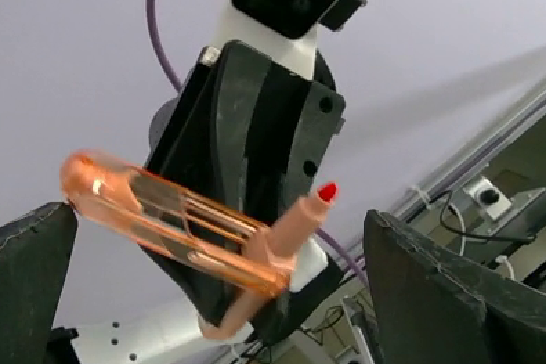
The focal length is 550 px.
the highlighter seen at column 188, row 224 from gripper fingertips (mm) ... 22
